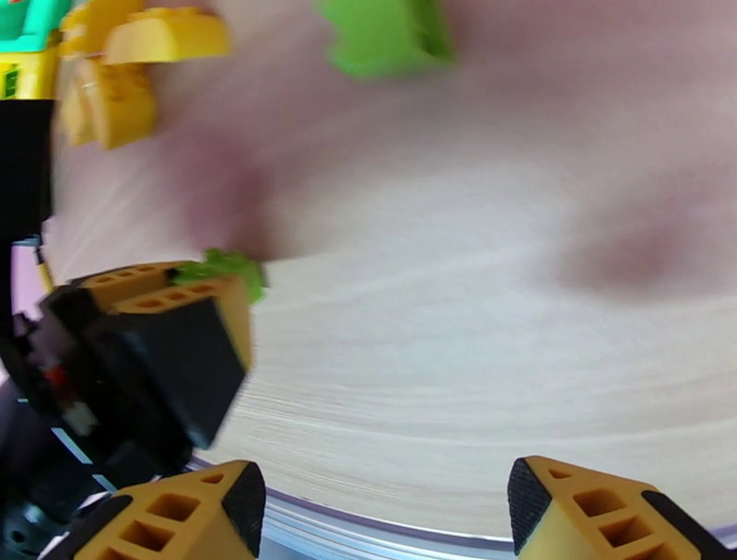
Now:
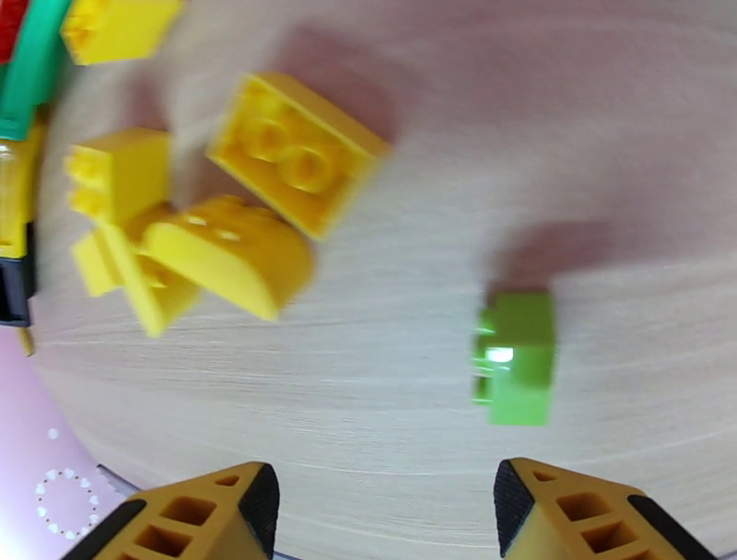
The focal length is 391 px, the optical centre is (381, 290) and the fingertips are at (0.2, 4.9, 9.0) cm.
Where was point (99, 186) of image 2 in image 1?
[80, 32]
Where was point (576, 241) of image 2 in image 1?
out of view
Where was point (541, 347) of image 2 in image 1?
out of view
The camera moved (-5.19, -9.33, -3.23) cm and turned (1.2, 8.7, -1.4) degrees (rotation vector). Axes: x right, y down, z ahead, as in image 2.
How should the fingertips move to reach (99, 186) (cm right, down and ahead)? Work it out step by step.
In image 1: (80, 32)
Lens distortion: too large to triangulate
Estimated depth: about 11.5 cm
Right of the camera: about -11.0 cm
Down from the camera: about -4.1 cm
Offset = (right, down, depth) - fingertips = (-11.0, -4.1, 11.5) - (0.2, 4.9, 9.0) = (-11.2, -9.0, 2.5) cm
Between the fingers? no
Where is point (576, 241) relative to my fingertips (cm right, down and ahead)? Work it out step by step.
In image 1: out of view, so can't triangulate
Estimated depth: about 11.0 cm
Right of the camera: about 6.1 cm
Down from the camera: about -1.5 cm
Offset = (right, down, depth) - fingertips = (6.1, -1.5, 11.0) - (0.2, 4.9, 9.0) = (5.9, -6.4, 2.0) cm
Between the fingers? no
